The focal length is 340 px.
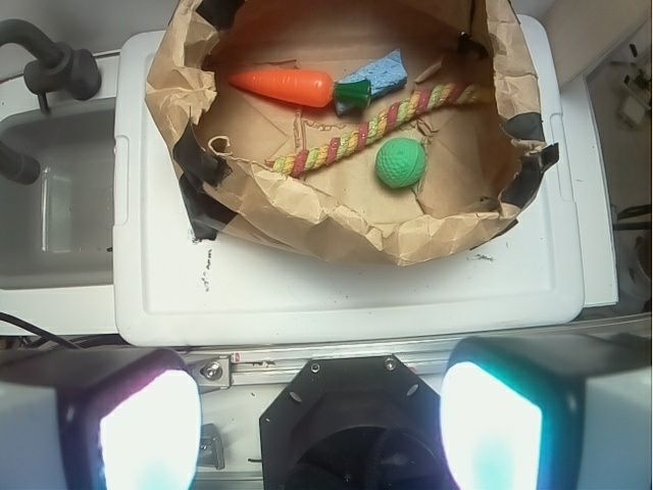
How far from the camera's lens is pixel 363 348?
11.85 inches

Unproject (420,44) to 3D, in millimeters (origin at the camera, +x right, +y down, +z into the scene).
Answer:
(100, -185, 293)

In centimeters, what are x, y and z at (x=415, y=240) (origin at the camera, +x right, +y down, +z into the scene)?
(6.2, -0.6, 19.6)

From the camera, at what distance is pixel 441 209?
28.9 cm

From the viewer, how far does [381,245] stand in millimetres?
194

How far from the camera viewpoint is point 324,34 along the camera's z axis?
0.297 meters

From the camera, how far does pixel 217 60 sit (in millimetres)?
303

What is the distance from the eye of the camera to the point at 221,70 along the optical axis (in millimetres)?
304

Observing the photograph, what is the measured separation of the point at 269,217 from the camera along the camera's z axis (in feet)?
0.662

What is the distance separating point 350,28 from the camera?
11.56 inches

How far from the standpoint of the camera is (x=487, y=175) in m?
0.287
